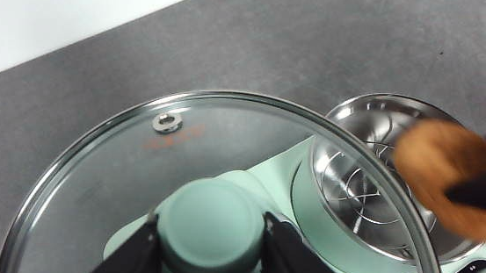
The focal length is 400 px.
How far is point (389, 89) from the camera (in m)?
0.556
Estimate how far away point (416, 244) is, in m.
0.152
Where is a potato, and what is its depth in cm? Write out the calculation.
Location: (442, 170)
Edge pixels: (439, 119), (439, 219)
Span in pixels = 219 - 119 = 100 px
True span: about 7.9 cm
Distance from the camera = focal length * true span / span in pixels = 400 * 7.9 / 100 = 31.6 cm
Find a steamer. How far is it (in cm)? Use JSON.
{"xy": [363, 193], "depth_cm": 37.0}
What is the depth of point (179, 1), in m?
0.630
